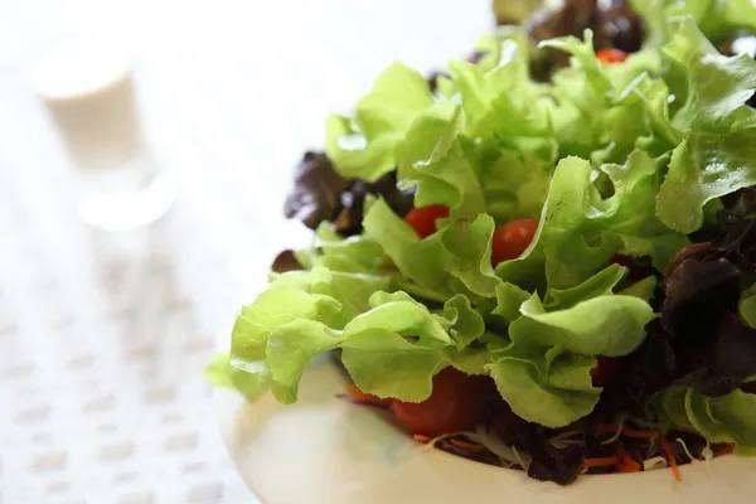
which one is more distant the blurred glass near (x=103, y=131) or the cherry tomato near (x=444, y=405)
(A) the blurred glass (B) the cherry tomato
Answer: (A) the blurred glass
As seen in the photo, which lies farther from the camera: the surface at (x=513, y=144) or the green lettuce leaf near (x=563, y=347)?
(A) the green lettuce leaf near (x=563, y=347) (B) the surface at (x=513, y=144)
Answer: (B) the surface at (x=513, y=144)
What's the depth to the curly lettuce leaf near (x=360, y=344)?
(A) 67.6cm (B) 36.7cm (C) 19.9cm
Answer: (B) 36.7cm
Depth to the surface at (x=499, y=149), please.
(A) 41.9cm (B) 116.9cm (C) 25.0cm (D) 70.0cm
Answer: (A) 41.9cm
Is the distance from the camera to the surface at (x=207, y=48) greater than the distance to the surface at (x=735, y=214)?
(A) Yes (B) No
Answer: (A) Yes
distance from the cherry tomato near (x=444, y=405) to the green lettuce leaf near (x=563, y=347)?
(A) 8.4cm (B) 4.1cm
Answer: (B) 4.1cm
